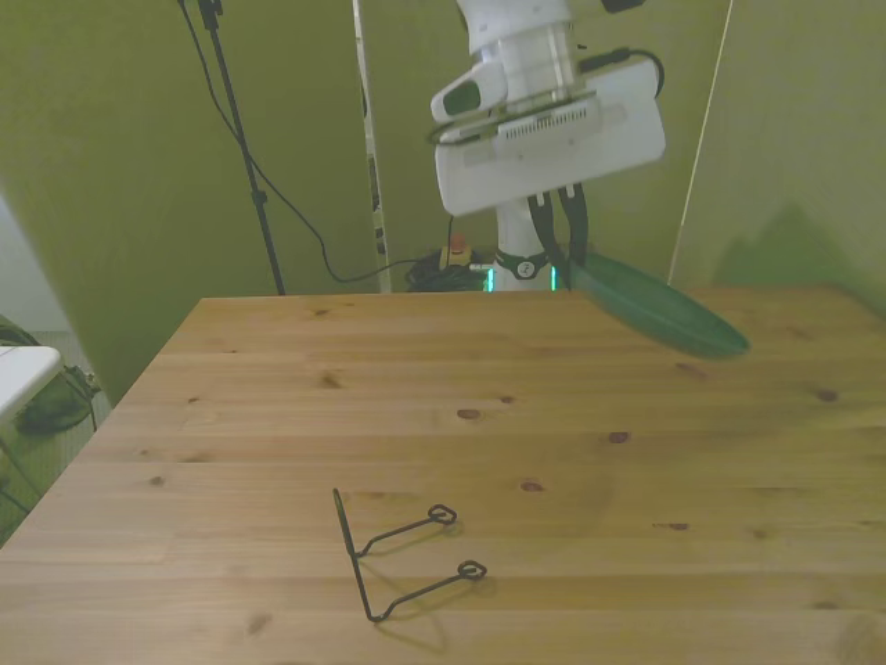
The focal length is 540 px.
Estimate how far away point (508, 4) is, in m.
0.41
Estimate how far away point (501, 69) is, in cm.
42.5
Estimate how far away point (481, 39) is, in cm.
42.8
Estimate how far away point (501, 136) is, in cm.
46.7
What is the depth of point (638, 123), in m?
0.45
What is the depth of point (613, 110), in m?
0.45
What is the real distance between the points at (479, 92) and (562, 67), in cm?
6.7
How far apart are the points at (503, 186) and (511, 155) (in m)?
0.03
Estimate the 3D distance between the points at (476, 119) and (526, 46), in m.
0.07
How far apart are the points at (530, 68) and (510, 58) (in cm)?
1.8
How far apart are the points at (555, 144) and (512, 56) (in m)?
0.08
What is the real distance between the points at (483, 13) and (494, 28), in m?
0.02
